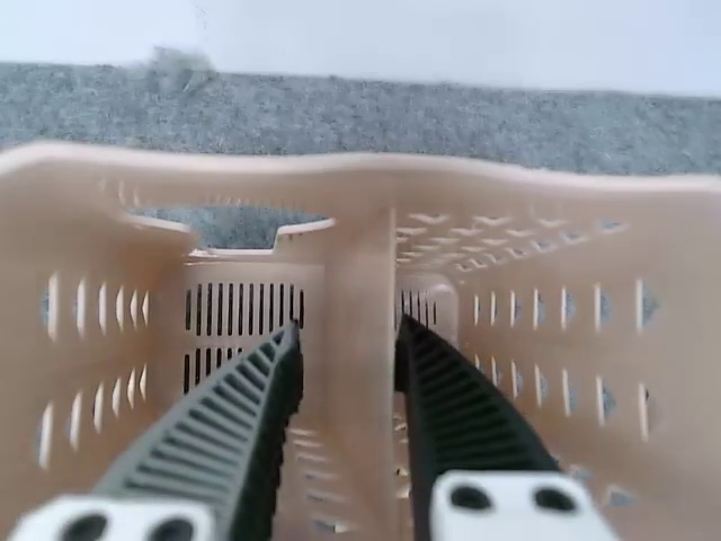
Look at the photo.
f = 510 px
Q: Between pixel x=480, y=70 and pixel x=144, y=464, which is further from where the shot was taken?
A: pixel x=480, y=70
Q: What is the distance between the camera and pixel x=582, y=134?
A: about 24.1cm
Q: Give me the range from the camera to pixel x=503, y=70.
A: about 23.4cm
